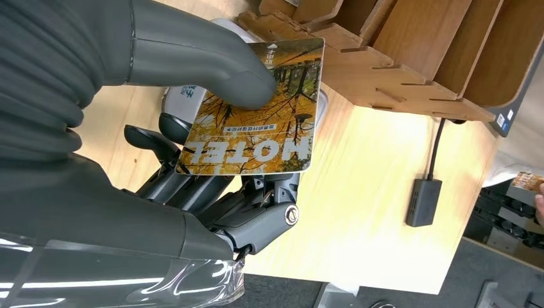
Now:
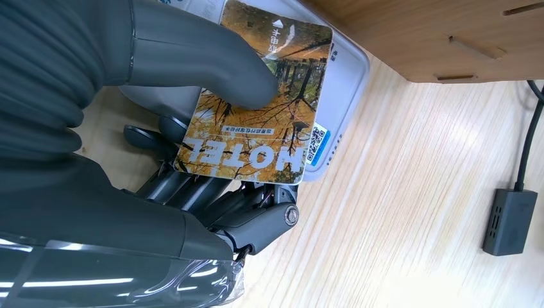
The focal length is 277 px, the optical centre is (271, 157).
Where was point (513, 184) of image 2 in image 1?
[426, 175]
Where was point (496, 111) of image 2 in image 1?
[414, 122]
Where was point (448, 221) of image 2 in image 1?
[381, 204]
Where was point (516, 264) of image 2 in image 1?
[429, 234]
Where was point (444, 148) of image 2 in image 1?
[378, 150]
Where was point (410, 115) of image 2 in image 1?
[354, 128]
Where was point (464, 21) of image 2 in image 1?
[383, 83]
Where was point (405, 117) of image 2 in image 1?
[351, 129]
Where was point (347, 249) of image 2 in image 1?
[310, 227]
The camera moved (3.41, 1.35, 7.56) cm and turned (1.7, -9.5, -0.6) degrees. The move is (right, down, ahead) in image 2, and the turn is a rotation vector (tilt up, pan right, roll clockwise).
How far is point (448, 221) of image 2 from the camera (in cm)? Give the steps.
Same point in image 1: (381, 204)
Lens distortion: small
Corrected for the turn = (381, 204) rotated by (-1.7, 9.5, 0.6) degrees = (439, 218)
Disparity in x = 439 - 448 = -9 px, too small to triangulate
Depth ≈ 32.0 cm
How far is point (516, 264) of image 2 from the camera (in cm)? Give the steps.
Same point in image 1: (429, 234)
Lens distortion: small
Corrected for the turn = (429, 234) rotated by (-1.7, 9.5, 0.6) degrees = (498, 255)
Disparity in x = 498 - 516 = -18 px
Pixels from centre = 498 - 271 = 227 px
Depth = (focal length * move right - pixels from centre * move ahead) / disparity = (277 * 3.41 - 227 * 7.56) / (-18) = (944.57 - 1716.12) / (-18) = -771.55 / (-18) = 42.9 cm
